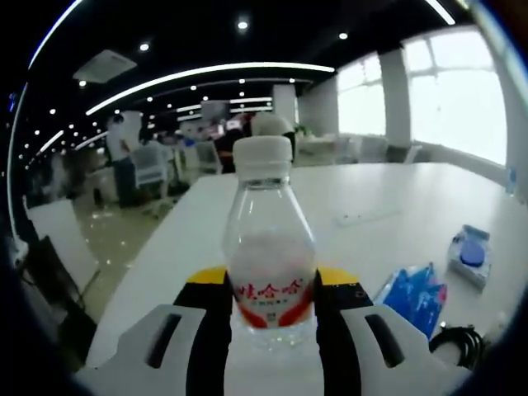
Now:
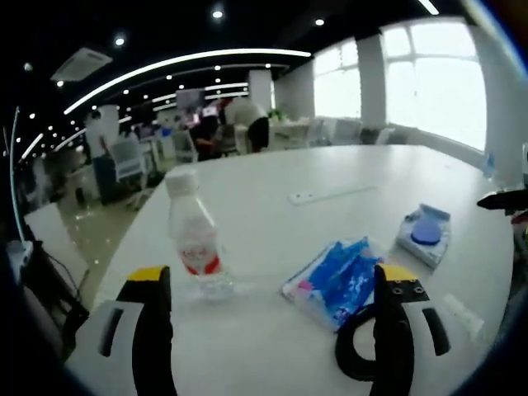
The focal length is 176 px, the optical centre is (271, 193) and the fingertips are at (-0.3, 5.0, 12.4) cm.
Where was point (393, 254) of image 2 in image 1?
[446, 277]
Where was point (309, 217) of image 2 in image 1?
[359, 239]
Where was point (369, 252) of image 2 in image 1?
[434, 279]
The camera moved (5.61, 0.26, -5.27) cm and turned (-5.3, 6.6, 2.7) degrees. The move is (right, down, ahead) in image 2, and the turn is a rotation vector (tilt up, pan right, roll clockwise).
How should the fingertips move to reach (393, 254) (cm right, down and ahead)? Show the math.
Match in image 1: (446, 277)
Lens distortion: too large to triangulate
Estimated depth ≈ 24.4 cm
Right of the camera ≈ 21.6 cm
Down from the camera ≈ 10.8 cm
Offset = (right, down, depth) - fingertips = (21.6, 10.8, 24.4) - (-0.3, 5.0, 12.4) = (21.9, 5.8, 12.0) cm
Is that point where the fingertips would close? no
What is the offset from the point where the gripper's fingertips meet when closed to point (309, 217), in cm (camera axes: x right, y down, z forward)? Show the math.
Match in image 1: (359, 239)
Lens distortion: too large to triangulate
Estimated depth ≈ 37.8 cm
Right of the camera ≈ 8.4 cm
Down from the camera ≈ 5.2 cm
Offset = (right, down, depth) - fingertips = (8.4, 5.2, 37.8) - (-0.3, 5.0, 12.4) = (8.7, 0.2, 25.4) cm
Is that point where the fingertips would close? no
